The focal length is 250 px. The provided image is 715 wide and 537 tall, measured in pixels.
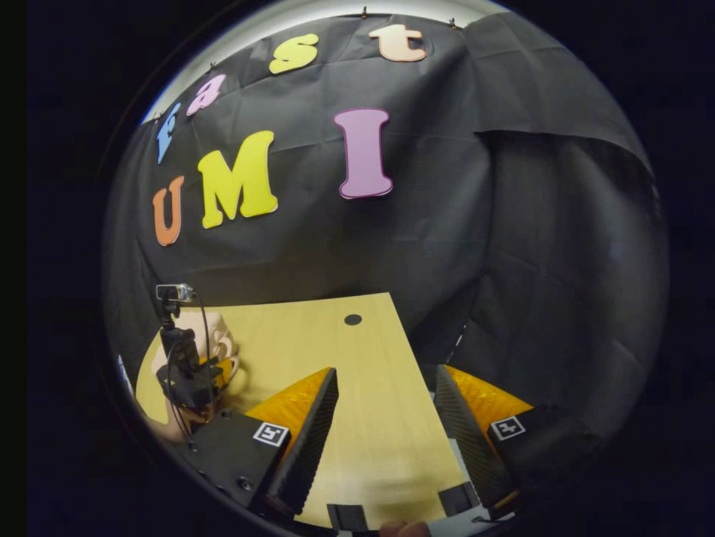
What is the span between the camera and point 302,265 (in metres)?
0.82

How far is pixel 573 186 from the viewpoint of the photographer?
390 millimetres

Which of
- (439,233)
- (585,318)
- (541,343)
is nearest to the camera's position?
(585,318)

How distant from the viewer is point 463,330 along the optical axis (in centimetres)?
98.2

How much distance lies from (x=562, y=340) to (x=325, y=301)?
787mm

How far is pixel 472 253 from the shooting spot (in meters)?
0.83

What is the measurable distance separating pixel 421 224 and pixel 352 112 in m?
0.47

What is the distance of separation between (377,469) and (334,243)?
2.321ft

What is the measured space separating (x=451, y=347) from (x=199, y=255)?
117.3 cm

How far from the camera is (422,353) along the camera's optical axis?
1046mm

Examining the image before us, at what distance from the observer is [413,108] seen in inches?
23.39

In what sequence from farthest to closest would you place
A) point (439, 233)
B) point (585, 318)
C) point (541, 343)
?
point (439, 233), point (541, 343), point (585, 318)

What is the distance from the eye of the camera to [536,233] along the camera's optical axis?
0.56 metres

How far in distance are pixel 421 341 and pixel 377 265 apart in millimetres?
459

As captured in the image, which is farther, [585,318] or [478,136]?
[478,136]

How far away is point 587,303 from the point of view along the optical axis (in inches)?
15.60

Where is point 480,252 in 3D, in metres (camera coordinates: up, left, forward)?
(0.078, -0.455, 0.831)

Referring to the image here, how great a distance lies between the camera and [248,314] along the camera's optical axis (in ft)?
2.71

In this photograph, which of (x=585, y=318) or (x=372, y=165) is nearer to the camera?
(x=585, y=318)

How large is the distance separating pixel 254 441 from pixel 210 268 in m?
0.90

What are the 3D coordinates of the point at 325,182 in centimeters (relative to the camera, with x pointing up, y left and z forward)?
(29.7, 10.1, 69.8)

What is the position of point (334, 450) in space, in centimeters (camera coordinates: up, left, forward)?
(-38.5, 5.5, 33.8)
